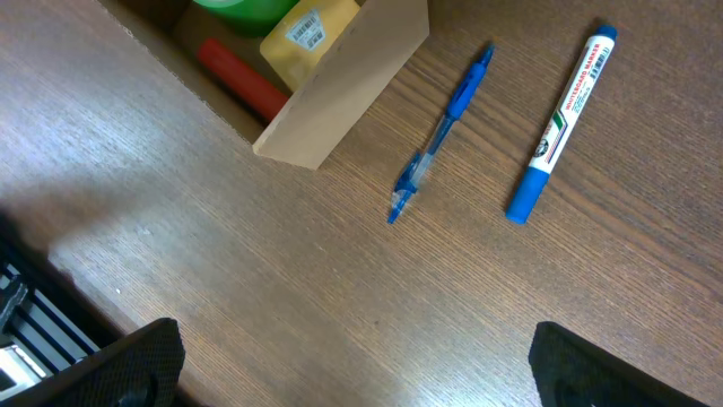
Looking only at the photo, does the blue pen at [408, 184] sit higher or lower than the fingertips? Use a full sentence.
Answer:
The blue pen at [408, 184] is higher in the photo.
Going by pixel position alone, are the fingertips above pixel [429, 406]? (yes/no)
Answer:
Yes.
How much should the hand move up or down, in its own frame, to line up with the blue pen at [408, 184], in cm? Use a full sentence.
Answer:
The TCP, moving up or down in the tool frame to center on the blue pen at [408, 184], needs to go 2.9 centimetres down.
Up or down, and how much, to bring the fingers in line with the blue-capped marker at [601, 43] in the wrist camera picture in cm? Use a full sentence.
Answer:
In the eye-in-hand camera, the up/down gap between the gripper's aim and the blue-capped marker at [601, 43] is 6.7 centimetres up.
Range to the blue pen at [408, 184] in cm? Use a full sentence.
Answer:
Measured from the camera, the blue pen at [408, 184] is 27.0 centimetres away.
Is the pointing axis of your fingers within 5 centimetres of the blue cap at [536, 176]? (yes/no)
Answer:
No
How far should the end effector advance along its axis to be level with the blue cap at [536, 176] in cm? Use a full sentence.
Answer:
Ignoring sideways offset, the blue cap at [536, 176] is ahead of the fingertips along the gripper's axis by 15.9 centimetres.
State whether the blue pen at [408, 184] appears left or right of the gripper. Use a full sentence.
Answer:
Relative to the gripper, the blue pen at [408, 184] is on the right.
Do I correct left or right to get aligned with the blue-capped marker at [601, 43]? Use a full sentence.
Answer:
The lateral correction needed for the blue-capped marker at [601, 43] is to the right.
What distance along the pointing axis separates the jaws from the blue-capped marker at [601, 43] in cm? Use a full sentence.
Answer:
The forward distance from the fingertips along the tool axis to the blue-capped marker at [601, 43] is 18.6 centimetres.
